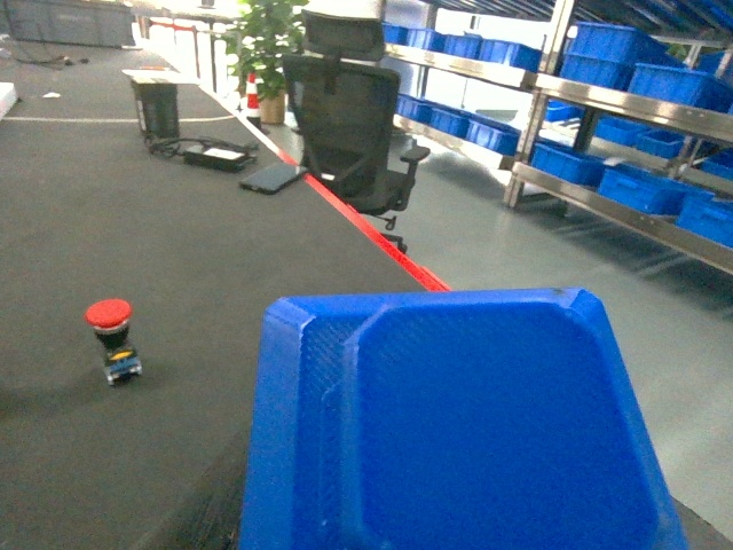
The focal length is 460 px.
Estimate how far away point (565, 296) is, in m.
0.071
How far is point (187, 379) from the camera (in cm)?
47.5
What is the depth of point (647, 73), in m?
2.358
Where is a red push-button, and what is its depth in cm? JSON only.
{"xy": [112, 338], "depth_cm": 43.5}
